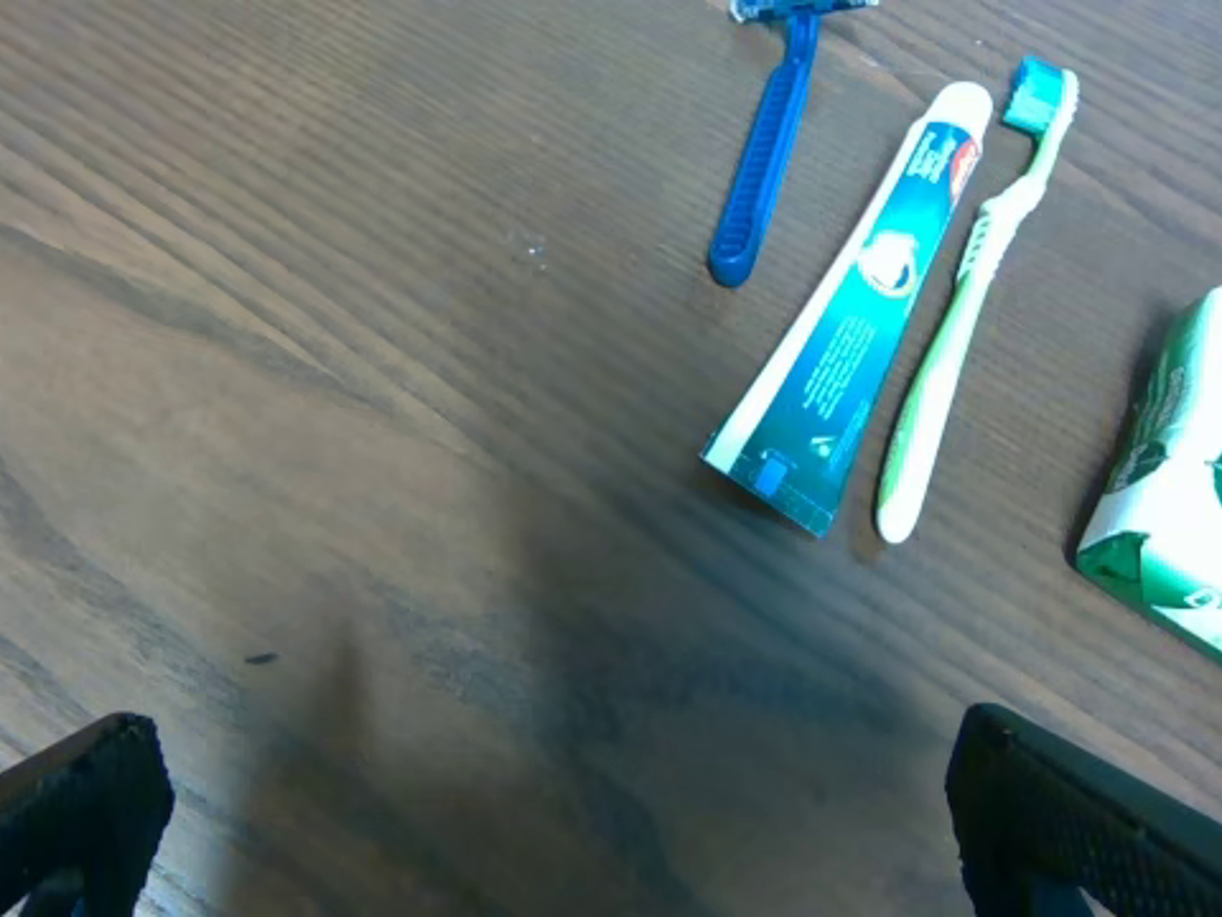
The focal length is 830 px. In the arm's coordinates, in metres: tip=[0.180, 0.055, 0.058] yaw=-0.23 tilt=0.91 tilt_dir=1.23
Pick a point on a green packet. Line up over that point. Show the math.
Green packet: pixel (1213, 543)
Spot straight below the gripper: (479, 794)
Error right in the image ≈ 0.152 m
Error up in the image ≈ 0.050 m
Image right, in the arm's axes = (cos(yaw), sin(yaw)) = (cos(-0.23), sin(-0.23)) = (0.974, -0.228)
Image up, in the arm's axes = (-sin(yaw), cos(yaw)) = (0.228, 0.974)
Move = error right × image right + error up × image up = 0.152 × (0.974, -0.228) + 0.050 × (0.228, 0.974) = (0.159, 0.014) m
Goal = tip + move = (0.180, 0.055) + (0.159, 0.014) = (0.339, 0.069) m
Length of the move = √(0.159² + 0.014²) = 0.160 m
Lined up to begin with (within 0.02 m)? 0.160 ≥ 0.02, so no
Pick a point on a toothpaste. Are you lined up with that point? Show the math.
Toothpaste: pixel (782, 447)
Spot straight below the gripper: (479, 794)
Error right in the image ≈ 0.065 m
Error up in the image ≈ 0.074 m
Image right, in the arm's axes = (cos(yaw), sin(yaw)) = (cos(-0.23), sin(-0.23)) = (0.974, -0.228)
Image up, in the arm's axes = (-sin(yaw), cos(yaw)) = (0.228, 0.974)
Move = error right × image right + error up × image up = 0.065 × (0.974, -0.228) + 0.074 × (0.228, 0.974) = (0.080, 0.057) m
Goal = tip + move = (0.180, 0.055) + (0.080, 0.057) = (0.260, 0.112) m
Length of the move = √(0.080² + 0.057²) = 0.098 m
Lined up (within 0.02 m)? 0.098 ≥ 0.02, so no
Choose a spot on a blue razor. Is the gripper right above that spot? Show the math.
Blue razor: pixel (762, 174)
Spot straight below the gripper: (479, 794)
Error right in the image ≈ 0.070 m
Error up in the image ≈ 0.160 m
Image right, in the arm's axes = (cos(yaw), sin(yaw)) = (cos(-0.23), sin(-0.23)) = (0.974, -0.228)
Image up, in the arm's axes = (-sin(yaw), cos(yaw)) = (0.228, 0.974)
Move = error right × image right + error up × image up = 0.070 × (0.974, -0.228) + 0.160 × (0.228, 0.974) = (0.105, 0.140) m
Goal = tip + move = (0.180, 0.055) + (0.105, 0.140) = (0.285, 0.195) m
Length of the move = √(0.105² + 0.140²) = 0.175 m
Lined up (within 0.02 m)? 0.175 ≥ 0.02, so no
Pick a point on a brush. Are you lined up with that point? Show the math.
Brush: pixel (1045, 100)
Spot straight below the gripper: (479, 794)
Error right in the image ≈ 0.165 m
Error up in the image ≈ 0.201 m
Image right, in the arm's axes = (cos(yaw), sin(yaw)) = (cos(-0.23), sin(-0.23)) = (0.974, -0.228)
Image up, in the arm's axes = (-sin(yaw), cos(yaw)) = (0.228, 0.974)
Move = error right × image right + error up × image up = 0.165 × (0.974, -0.228) + 0.201 × (0.228, 0.974) = (0.207, 0.158) m
Goal = tip + move = (0.180, 0.055) + (0.207, 0.158) = (0.387, 0.213) m
Length of the move = √(0.207² + 0.158²) = 0.260 m
Lined up (within 0.02 m)? 0.260 ≥ 0.02, so no
